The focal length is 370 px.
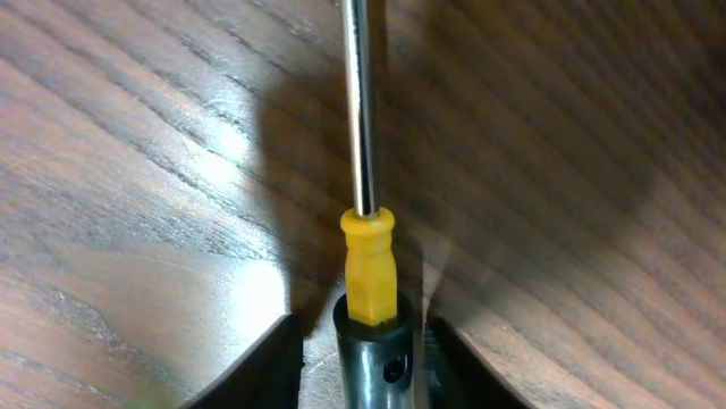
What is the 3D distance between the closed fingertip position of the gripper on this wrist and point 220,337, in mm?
39

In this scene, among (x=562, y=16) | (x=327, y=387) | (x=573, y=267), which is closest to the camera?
(x=562, y=16)

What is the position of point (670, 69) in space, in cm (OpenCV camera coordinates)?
(5.8, -2.5, 6.9)

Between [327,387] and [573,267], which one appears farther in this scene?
[327,387]

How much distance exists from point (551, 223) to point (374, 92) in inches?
1.95

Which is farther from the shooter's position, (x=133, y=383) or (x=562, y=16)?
(x=133, y=383)

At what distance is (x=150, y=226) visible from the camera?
8.3 cm

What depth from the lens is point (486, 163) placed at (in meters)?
0.08

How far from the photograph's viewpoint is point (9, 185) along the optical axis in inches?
3.09

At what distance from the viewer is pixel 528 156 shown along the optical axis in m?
0.08

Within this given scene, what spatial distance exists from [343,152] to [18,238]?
0.258ft

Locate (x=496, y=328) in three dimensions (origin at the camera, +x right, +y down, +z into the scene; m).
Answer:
(0.035, 0.033, 0.098)

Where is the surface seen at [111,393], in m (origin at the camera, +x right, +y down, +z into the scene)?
(-0.077, 0.057, 0.111)

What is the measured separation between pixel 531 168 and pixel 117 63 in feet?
0.27

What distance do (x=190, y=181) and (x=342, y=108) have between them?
1.42 inches

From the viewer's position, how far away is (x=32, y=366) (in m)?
0.10

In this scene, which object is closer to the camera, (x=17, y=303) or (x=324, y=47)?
(x=324, y=47)

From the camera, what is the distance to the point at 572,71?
69 millimetres

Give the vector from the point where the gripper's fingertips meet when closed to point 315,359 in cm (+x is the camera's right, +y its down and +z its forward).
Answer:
(-1.3, 1.0, 0.8)

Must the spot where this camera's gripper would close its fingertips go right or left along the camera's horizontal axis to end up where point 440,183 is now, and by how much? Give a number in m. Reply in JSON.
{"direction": "right", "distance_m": 0.017}

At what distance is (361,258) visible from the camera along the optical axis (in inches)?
2.90

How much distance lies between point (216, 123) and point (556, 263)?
0.271 feet

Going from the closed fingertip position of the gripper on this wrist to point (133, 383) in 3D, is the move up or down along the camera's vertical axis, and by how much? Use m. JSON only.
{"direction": "down", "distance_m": 0.019}

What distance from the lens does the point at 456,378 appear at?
64 mm

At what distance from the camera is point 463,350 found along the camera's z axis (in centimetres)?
7.3

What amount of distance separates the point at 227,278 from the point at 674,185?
0.341ft

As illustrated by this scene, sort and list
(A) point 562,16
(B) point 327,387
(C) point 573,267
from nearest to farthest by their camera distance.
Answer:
(A) point 562,16 < (C) point 573,267 < (B) point 327,387
